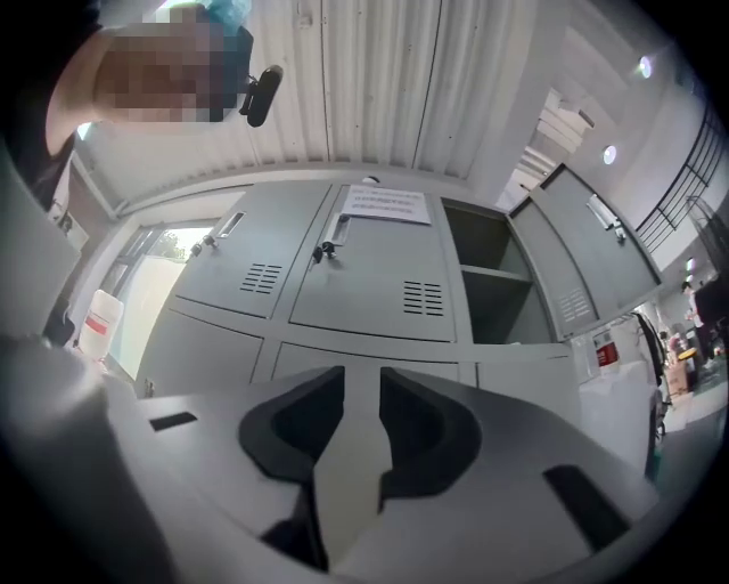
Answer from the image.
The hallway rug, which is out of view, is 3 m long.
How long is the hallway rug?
3 m.

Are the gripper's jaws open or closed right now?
Slightly open.

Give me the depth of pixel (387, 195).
About 43.6 cm

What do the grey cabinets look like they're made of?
They appear to be made of painted metal.

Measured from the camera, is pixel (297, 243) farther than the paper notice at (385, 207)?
No

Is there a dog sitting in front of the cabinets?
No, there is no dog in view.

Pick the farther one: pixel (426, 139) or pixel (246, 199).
Pixel (426, 139)

